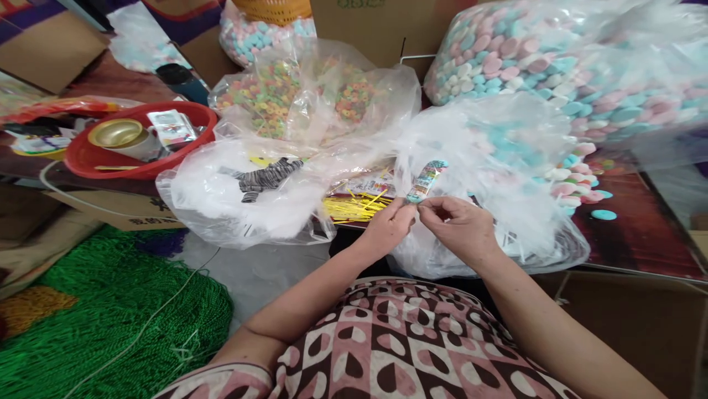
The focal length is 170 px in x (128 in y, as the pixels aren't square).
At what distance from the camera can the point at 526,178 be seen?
0.271m

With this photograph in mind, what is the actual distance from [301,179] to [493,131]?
0.316 m

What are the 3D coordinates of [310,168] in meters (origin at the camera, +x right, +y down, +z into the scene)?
(-0.076, -0.077, 0.323)

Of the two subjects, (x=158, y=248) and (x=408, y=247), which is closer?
(x=408, y=247)

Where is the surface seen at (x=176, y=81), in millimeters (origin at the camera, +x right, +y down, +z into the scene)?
(-442, -393, 436)

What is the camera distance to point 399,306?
0.771 ft

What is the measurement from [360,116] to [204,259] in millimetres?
1199

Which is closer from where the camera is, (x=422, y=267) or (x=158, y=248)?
(x=422, y=267)

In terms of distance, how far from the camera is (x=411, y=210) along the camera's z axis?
0.233 m

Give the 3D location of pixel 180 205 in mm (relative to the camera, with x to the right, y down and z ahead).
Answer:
(-286, 14, 288)

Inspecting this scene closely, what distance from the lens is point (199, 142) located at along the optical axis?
0.337 metres

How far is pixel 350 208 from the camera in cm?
34.3

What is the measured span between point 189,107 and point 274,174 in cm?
35.6

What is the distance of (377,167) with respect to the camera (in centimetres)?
40.9

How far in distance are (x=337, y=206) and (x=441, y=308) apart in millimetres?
263

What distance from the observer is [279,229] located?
0.983 feet

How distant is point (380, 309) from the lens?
23.7 cm

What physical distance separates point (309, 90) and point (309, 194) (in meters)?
0.333

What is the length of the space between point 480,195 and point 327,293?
1.010 ft

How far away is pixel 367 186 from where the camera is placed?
1.232 feet
